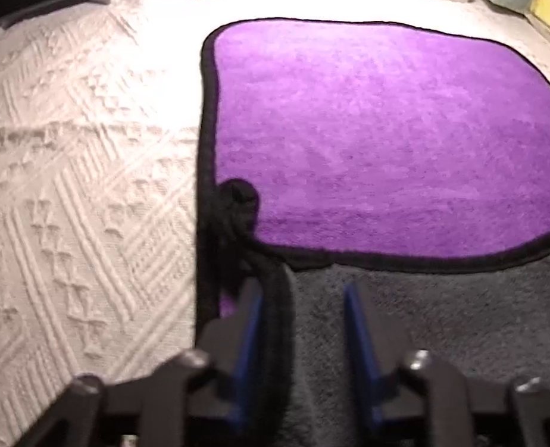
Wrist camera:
From the camera's point of view, how much farther is point [119, 255] than point [513, 369]?
(A) 4 centimeters
(B) 6 centimeters
(C) 10 centimeters
(D) 3 centimeters
A
between point [268, 237] and point [211, 87] which is further from camera
(A) point [211, 87]
(B) point [268, 237]
A
Point [268, 237] to point [119, 255], how far?
(A) 6 centimeters
(B) 4 centimeters
(C) 3 centimeters
A
Taking depth into account, what's the distance between point [102, 366] and point [211, 87]?
(A) 9 centimeters
(B) 27 centimeters
(C) 16 centimeters
C
Let me check the distance from point [346, 103] to point [508, 49].
(A) 23 centimeters
(B) 49 centimeters
(C) 105 centimeters
(D) 224 centimeters
A
How far back from the lens is point [508, 49]?
(A) 135 centimeters
(B) 28 centimeters
(C) 296 centimeters
(D) 61 centimeters
B
